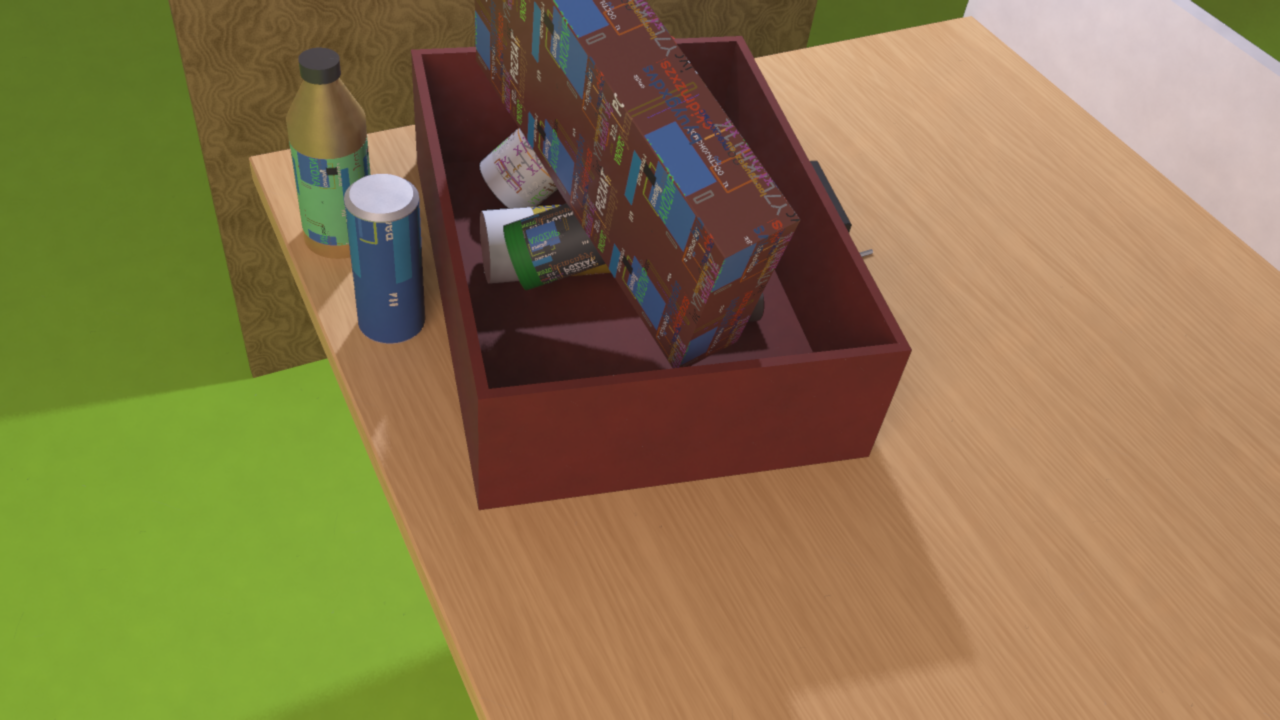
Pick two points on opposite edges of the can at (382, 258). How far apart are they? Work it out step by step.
Real size ≈ 5.2 cm
Edges: (351, 262), (421, 255)
Apparent size = sqrt((421 - 351)^2 + (262 - 255)^2) = 70 px
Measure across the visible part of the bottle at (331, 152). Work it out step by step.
Real size ≈ 5.8 cm
Edges: (292, 158), (367, 147)
Apparent size = sqrt((367 - 292)^2 + (158 - 147)^2) = 76 px
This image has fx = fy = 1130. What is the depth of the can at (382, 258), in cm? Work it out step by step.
Depth = focal length * real size / apparent size = 1130 * 5.2 / 70 = 83.9 cm
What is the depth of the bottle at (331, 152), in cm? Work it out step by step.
Depth = focal length * real size / apparent size = 1130 * 5.8 / 76 = 86.2 cm
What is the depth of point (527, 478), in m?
0.784
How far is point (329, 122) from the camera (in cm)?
86.5
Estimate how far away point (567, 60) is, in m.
0.710
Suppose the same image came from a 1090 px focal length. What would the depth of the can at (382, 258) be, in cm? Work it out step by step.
Depth = focal length * real size / apparent size = 1090 * 5.2 / 70 = 81.0 cm
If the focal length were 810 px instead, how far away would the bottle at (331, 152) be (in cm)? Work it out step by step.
Depth = focal length * real size / apparent size = 810 * 5.8 / 76 = 61.8 cm
